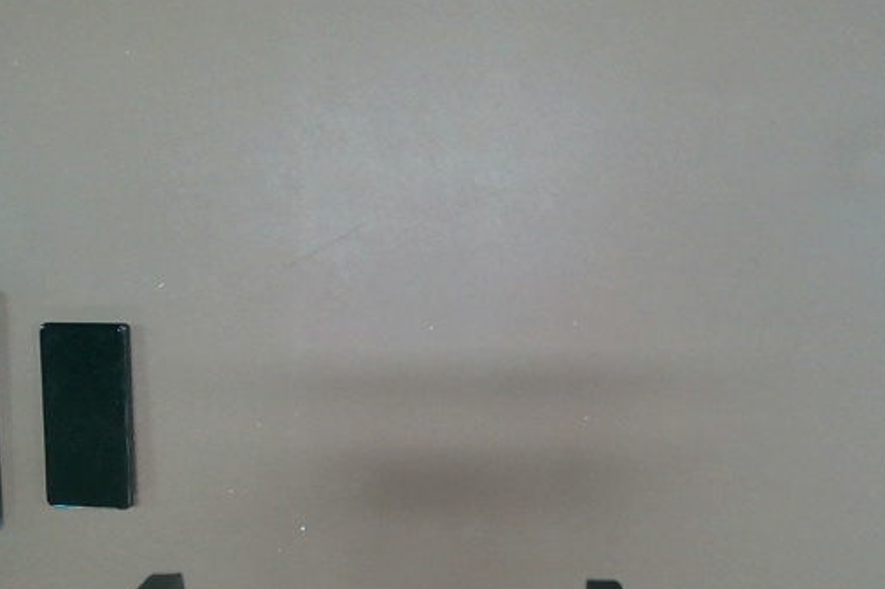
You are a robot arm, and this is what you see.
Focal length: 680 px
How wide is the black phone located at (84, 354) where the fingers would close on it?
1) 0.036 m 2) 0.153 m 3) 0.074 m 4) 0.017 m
3)
